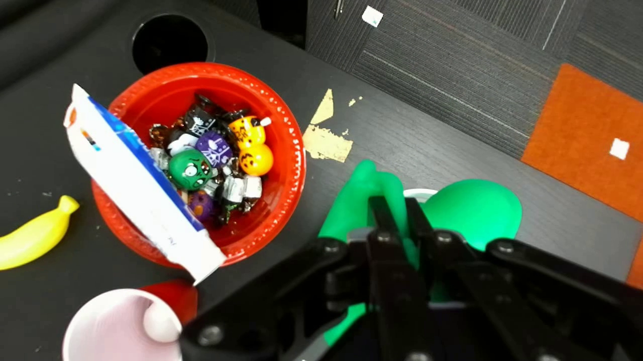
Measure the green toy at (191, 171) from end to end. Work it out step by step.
True span ≈ 3.2 cm
Edge pixels: (175, 155), (204, 184)
Apparent span = sqrt((204 - 175)^2 + (184 - 155)^2) = 41 px
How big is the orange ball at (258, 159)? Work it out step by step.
True span ≈ 2.9 cm
Edge pixels: (241, 165), (272, 156)
Apparent span = sqrt((272 - 241)^2 + (165 - 156)^2) = 32 px
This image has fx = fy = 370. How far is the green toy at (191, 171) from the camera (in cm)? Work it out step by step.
Distance from the camera = focal length * true span / apparent span = 370 * 3.2 / 41 = 28.9 cm
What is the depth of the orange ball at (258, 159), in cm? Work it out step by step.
Distance from the camera = focal length * true span / apparent span = 370 * 2.9 / 32 = 33.5 cm
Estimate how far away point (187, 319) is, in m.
0.274
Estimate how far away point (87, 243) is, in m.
0.345
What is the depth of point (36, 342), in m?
0.333
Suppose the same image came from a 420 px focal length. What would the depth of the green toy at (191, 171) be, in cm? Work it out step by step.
Distance from the camera = focal length * true span / apparent span = 420 * 3.2 / 41 = 32.8 cm
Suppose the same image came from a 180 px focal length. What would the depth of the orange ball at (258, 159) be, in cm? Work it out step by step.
Distance from the camera = focal length * true span / apparent span = 180 * 2.9 / 32 = 16.3 cm
